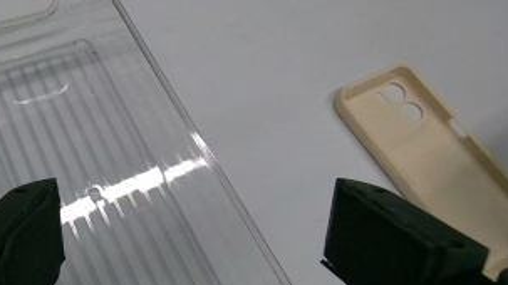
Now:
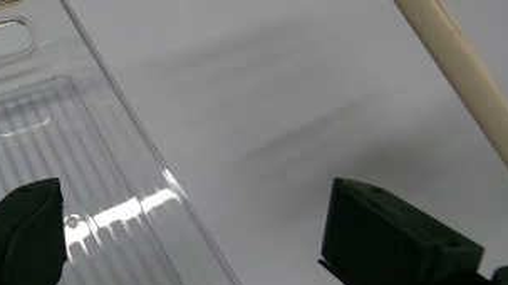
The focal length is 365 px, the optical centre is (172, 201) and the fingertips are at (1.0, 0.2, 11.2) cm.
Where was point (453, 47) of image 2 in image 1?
out of view
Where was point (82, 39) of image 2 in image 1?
[111, 0]
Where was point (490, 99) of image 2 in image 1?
out of view
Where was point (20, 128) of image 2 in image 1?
[39, 94]
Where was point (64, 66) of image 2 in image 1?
[85, 29]
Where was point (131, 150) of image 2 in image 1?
[154, 118]
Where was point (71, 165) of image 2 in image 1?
[91, 133]
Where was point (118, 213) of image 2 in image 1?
[139, 183]
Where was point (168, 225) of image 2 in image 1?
[192, 197]
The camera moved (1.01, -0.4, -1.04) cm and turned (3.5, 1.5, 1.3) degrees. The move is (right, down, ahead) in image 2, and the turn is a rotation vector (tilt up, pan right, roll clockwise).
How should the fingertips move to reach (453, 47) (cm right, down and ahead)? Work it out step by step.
Match in image 1: out of view, so can't triangulate
Depth by eye ≈ 15.1 cm
Right of the camera ≈ 11.8 cm
Down from the camera ≈ -6.4 cm
From the fingertips = (right, down, depth) − fingertips = (11.8, -6.4, 15.1) − (1.0, 0.2, 11.2) = (10.8, -6.6, 3.9) cm
Between the fingers? no
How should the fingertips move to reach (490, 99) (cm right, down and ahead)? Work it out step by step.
Match in image 1: out of view, so can't triangulate
Depth by eye ≈ 14.6 cm
Right of the camera ≈ 12.9 cm
Down from the camera ≈ -4.1 cm
From the fingertips = (right, down, depth) − fingertips = (12.9, -4.1, 14.6) − (1.0, 0.2, 11.2) = (11.9, -4.3, 3.4) cm
Between the fingers? no
